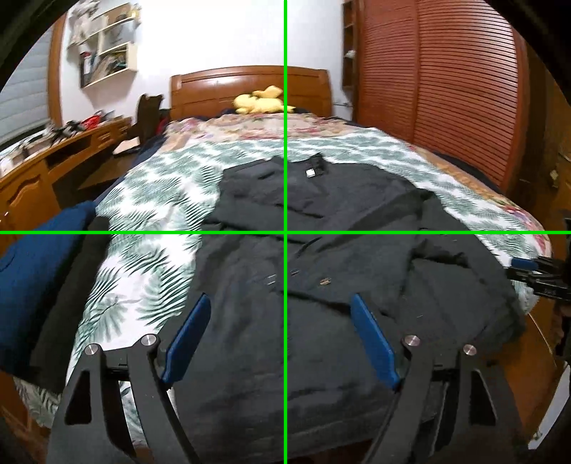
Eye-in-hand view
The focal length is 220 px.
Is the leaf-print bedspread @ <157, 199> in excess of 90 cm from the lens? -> no
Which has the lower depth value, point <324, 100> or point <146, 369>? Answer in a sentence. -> Depth-wise, of point <324, 100> and point <146, 369>, the nearer is point <146, 369>.
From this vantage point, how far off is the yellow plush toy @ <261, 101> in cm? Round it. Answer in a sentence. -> The z-distance from the camera to the yellow plush toy @ <261, 101> is 137 cm.
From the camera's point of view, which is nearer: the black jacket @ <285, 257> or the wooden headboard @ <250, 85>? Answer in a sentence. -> For the black jacket @ <285, 257> versus the wooden headboard @ <250, 85>, closer to the camera is the black jacket.
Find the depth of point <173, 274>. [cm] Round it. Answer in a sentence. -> The estimated depth of point <173, 274> from the camera is 26 cm.
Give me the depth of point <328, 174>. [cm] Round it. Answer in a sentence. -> Along the camera's viewing axis, point <328, 174> is 54 cm out.
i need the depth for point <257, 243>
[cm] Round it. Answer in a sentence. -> The distance from the camera to point <257, 243> comes out to 30 cm.
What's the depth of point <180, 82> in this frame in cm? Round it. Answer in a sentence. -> In camera coordinates, point <180, 82> has a depth of 128 cm.
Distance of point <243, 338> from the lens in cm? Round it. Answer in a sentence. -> The estimated depth of point <243, 338> from the camera is 18 cm.
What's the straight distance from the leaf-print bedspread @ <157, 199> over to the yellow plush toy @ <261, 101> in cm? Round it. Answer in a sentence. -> The actual distance between the leaf-print bedspread @ <157, 199> and the yellow plush toy @ <261, 101> is close to 132 cm.
